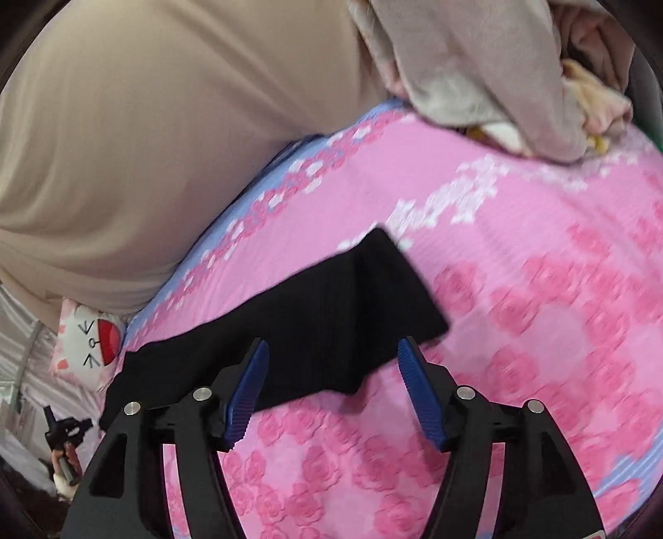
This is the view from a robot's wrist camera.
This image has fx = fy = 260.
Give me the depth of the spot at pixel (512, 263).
13.5 cm
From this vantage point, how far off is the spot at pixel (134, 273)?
58.2 cm
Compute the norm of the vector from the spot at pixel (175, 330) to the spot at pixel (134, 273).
31.9 cm
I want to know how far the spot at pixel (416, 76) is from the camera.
25.2 cm
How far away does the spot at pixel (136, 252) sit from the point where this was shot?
50.2 cm
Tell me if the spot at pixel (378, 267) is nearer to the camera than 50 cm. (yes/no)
yes
